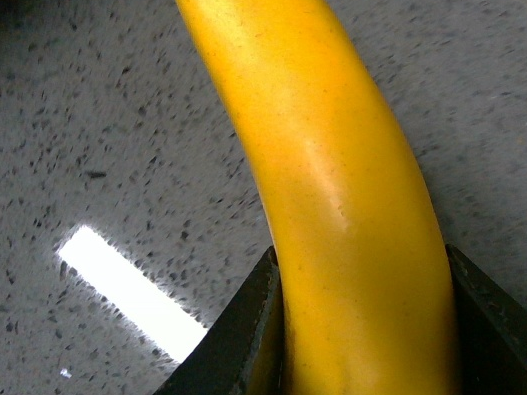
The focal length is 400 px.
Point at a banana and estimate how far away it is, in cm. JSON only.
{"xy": [324, 181], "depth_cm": 7.5}
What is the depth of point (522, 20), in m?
0.155
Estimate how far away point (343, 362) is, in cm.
7.0
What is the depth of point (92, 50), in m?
0.138
